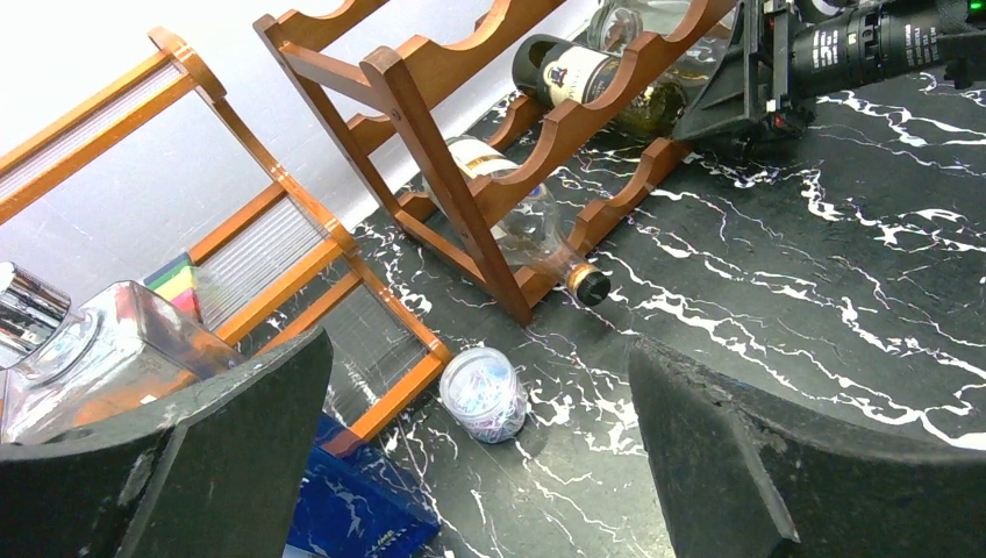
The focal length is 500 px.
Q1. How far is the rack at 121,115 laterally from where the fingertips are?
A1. left: 21.8 centimetres

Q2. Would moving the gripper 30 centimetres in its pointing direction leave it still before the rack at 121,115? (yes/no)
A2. no

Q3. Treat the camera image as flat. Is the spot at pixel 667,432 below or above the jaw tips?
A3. below

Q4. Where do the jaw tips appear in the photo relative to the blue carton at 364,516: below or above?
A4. above

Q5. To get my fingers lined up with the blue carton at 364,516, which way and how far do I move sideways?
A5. left: 7.3 centimetres

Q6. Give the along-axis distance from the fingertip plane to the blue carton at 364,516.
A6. 0.7 centimetres

